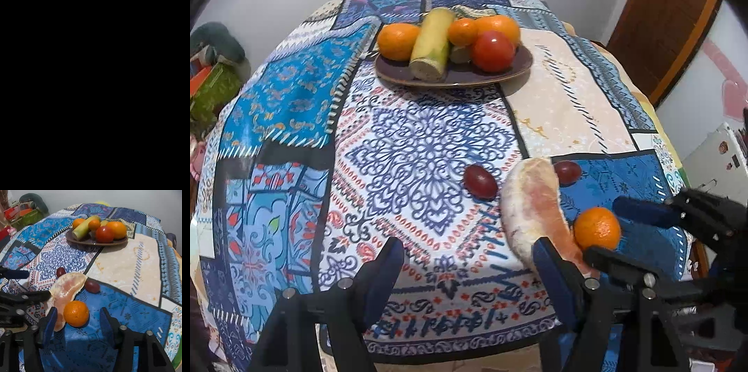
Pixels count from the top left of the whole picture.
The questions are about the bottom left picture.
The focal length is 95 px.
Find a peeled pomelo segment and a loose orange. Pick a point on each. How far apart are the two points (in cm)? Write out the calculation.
Peeled pomelo segment: pixel (67, 290), depth ≈ 15.4 cm
Loose orange: pixel (76, 313), depth ≈ 11.7 cm
Difference across the image ≈ 3.1 cm
Depth difference = 15.4 − 11.7 = 3.7 cm
Distance = √(difference across the image² + depth difference²) = √(3.1² + 3.7²) = 4.8 cm
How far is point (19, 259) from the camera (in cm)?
24.1
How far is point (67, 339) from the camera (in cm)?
12.0
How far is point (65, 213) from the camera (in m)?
0.437
